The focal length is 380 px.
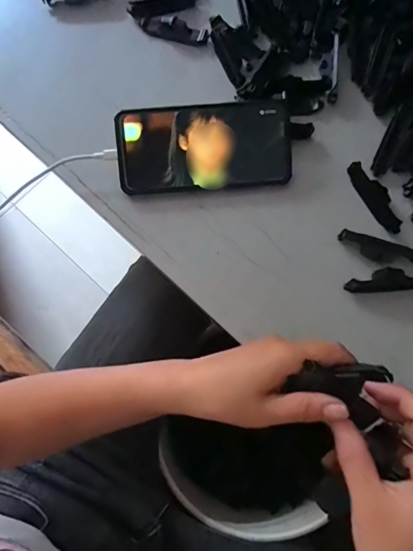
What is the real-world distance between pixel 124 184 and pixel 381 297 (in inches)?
10.59

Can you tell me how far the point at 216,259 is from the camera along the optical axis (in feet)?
1.251

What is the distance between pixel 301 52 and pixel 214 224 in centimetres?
21.9

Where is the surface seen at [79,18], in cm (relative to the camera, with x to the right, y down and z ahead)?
(-14.9, -30.0, 44.9)

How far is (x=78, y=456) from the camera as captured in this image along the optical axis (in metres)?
0.452

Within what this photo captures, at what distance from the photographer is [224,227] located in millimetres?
382

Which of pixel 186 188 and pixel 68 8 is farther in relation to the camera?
pixel 68 8

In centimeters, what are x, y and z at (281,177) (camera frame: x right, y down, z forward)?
(7.4, -9.7, 38.2)

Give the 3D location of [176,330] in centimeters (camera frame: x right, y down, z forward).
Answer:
(-3.5, 6.4, 44.6)

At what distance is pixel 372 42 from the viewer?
41.7 centimetres

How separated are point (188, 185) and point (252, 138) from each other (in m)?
0.078

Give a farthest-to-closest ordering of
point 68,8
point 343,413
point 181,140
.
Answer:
point 68,8
point 181,140
point 343,413

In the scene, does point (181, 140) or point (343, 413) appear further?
point (181, 140)

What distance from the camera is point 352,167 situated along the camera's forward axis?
15.31 inches

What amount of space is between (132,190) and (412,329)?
29.9 centimetres

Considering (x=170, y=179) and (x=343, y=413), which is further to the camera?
(x=170, y=179)

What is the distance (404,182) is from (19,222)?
91.3 cm

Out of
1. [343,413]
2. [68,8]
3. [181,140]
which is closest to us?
[343,413]

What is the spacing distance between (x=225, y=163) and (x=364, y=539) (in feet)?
1.051

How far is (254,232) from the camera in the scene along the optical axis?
0.382m

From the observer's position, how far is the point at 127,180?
0.379m

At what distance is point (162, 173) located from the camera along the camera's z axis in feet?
1.250

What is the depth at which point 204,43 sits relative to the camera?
433mm
